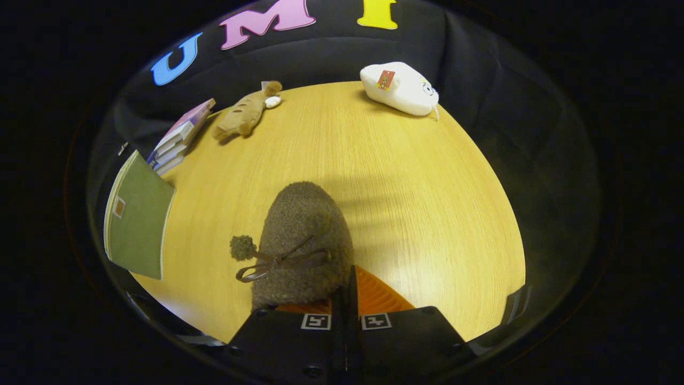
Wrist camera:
(1) Measured from the camera, is the worktop at column 428, row 214 farther than the fuzzy brown slipper at column 302, row 246?
Solution: Yep.
(2) Along the viewing direction, how far away is the spot at pixel column 267, row 180?
Solution: Around 25.9 cm.
(3) Tell me which of the spot at pixel column 271, row 122 and the spot at pixel column 354, row 191 sits nearer to the lens.
Solution: The spot at pixel column 354, row 191.
